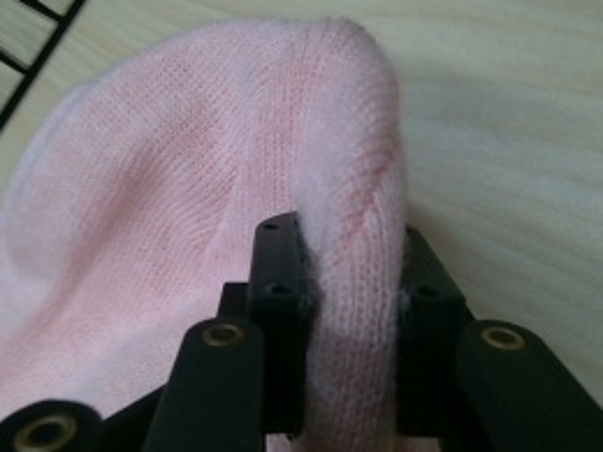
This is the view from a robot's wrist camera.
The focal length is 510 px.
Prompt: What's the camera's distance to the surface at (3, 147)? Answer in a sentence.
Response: The camera's distance to the surface at (3, 147) comes out to 24.0 centimeters.

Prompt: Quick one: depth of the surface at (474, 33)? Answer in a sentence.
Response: The distance from the camera to the surface at (474, 33) is 14.7 centimeters.

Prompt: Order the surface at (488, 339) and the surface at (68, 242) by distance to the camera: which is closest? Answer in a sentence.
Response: Of the surface at (488, 339) and the surface at (68, 242), the camera is closer to the surface at (488, 339).

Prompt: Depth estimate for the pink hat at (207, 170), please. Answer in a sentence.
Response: The pink hat at (207, 170) lies at roughly 11.7 centimeters from the camera.

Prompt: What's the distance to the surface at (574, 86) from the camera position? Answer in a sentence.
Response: The z-distance from the camera to the surface at (574, 86) is 13.0 centimeters.

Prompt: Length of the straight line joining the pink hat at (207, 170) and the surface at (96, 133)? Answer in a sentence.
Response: A straight line from the pink hat at (207, 170) to the surface at (96, 133) would be 3.2 centimeters long.

